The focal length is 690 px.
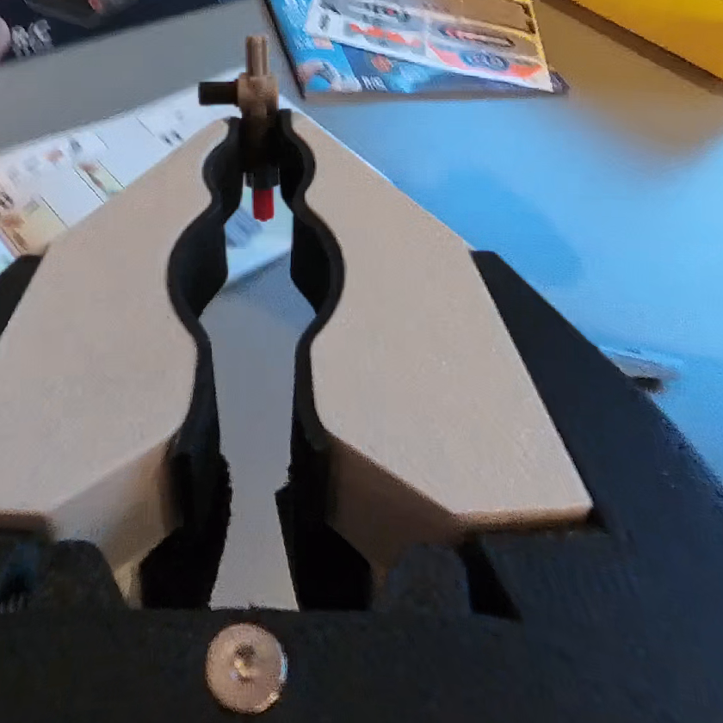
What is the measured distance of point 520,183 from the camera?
0.39 m

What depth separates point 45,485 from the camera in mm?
68

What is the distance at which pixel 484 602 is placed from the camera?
69 mm

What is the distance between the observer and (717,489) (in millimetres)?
76

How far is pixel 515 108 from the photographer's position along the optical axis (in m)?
0.43

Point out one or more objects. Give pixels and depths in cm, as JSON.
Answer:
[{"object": "small pin assembly", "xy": [252, 100], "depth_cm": 12.3}, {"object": "table", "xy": [648, 207], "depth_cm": 40.5}]

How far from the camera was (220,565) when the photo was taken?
252 mm

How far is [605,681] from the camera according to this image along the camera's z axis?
60mm
